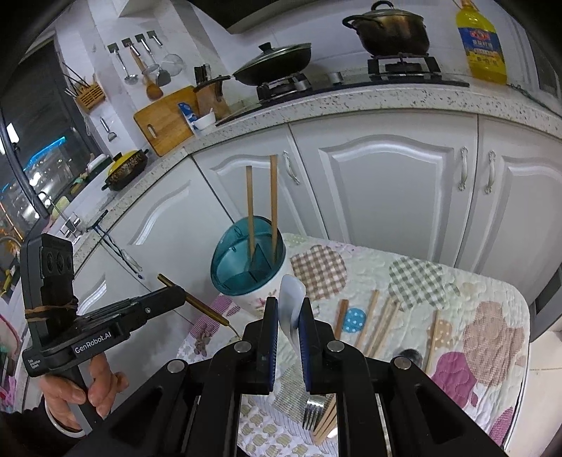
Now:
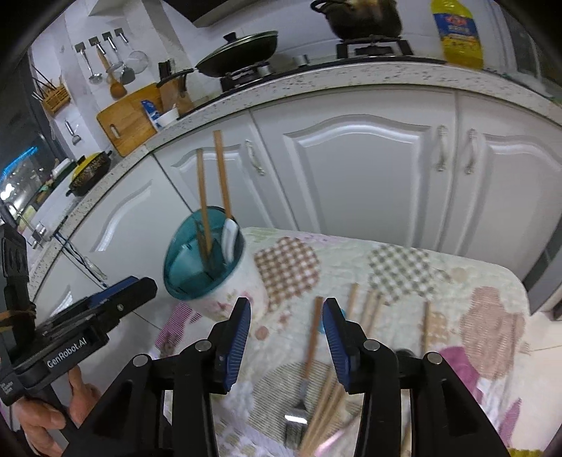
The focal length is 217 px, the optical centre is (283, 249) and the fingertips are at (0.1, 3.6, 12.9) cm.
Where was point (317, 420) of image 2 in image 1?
[332, 406]
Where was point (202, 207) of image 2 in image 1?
[248, 215]
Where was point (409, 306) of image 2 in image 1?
[420, 313]
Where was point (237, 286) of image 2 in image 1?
[278, 286]
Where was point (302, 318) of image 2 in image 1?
[329, 316]
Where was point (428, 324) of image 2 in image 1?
[435, 330]
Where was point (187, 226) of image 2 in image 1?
[233, 230]
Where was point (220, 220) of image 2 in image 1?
[263, 228]
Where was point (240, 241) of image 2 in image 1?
[282, 248]
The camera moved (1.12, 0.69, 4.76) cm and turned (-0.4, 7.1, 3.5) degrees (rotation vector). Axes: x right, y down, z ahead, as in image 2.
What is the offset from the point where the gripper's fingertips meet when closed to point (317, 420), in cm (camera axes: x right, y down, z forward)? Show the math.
Match in image 1: (332, 406)
Lens distortion: too large to triangulate
Estimated depth ≈ 18.3 cm
Right of the camera ≈ 3.8 cm
Down from the camera ≈ 19.0 cm
From the fingertips = (right, down, depth) − fingertips = (3.8, 19.0, 18.3) − (0.1, 3.6, 12.9) = (3.7, 15.4, 5.4) cm
Between the fingers? no
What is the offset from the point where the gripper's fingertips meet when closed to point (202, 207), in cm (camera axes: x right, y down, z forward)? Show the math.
Match in image 1: (248, 215)
Lens distortion: too large to triangulate
Estimated depth ≈ 26.6 cm
Right of the camera ≈ -10.5 cm
Down from the camera ≈ -5.5 cm
From the fingertips = (right, down, depth) − fingertips = (-10.5, -5.5, 26.6) − (0.1, 3.6, 12.9) = (-10.6, -9.1, 13.7) cm
Between the fingers? no
